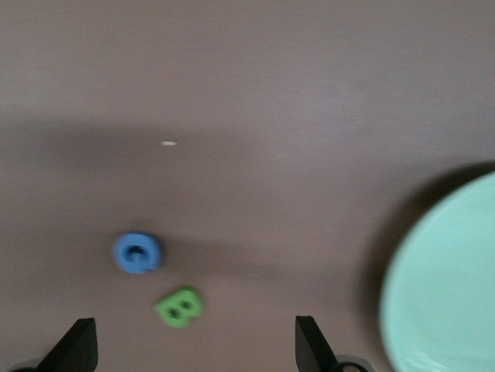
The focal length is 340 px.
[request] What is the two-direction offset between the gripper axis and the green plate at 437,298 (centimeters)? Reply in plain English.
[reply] Aligning the claw with the green plate at 437,298 in the gripper frame takes 18.0 centimeters right and 2.6 centimeters down.
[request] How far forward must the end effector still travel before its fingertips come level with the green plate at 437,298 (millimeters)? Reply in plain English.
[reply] For the fingertips to be even with the green plate at 437,298, the arm must advance 88 millimeters.
